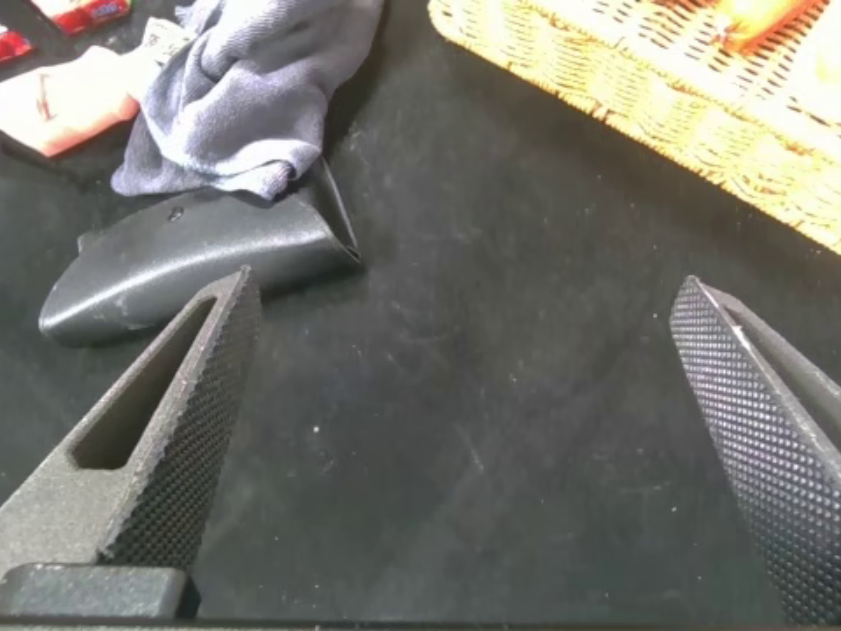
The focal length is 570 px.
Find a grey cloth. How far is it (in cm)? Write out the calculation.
Location: (226, 132)
Edges: (168, 63), (323, 126)
Size in the image = sqrt((323 - 168)^2 + (126 - 63)^2) = 167 px
Actual size ≈ 9.0 cm
Distance = focal length * actual size / size in the image = 570 * 9.0 / 167 = 30.7 cm
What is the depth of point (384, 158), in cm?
32.8
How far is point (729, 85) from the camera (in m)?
0.230
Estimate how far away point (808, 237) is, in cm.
27.5
